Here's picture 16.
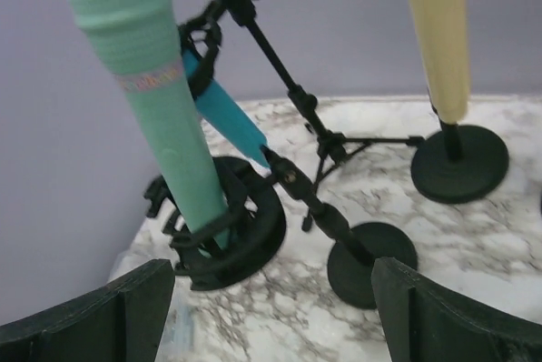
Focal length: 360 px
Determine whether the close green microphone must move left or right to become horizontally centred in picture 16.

right

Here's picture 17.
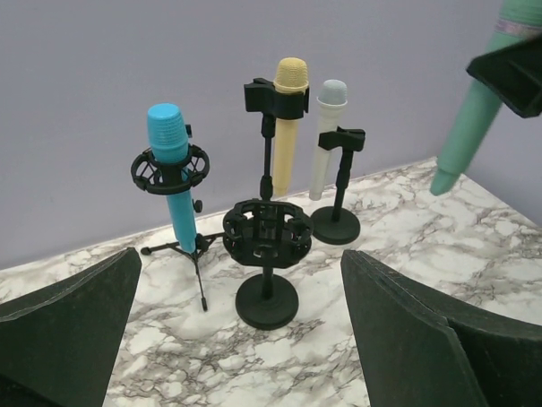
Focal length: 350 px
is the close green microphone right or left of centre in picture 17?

right

